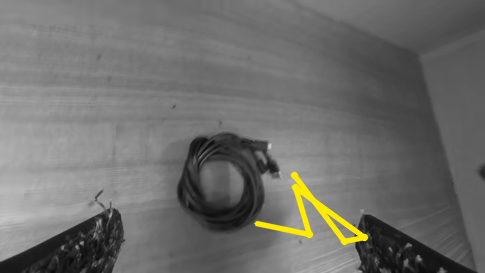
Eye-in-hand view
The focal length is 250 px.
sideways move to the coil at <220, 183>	left: 3.0 cm
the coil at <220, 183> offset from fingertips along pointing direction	20.9 cm
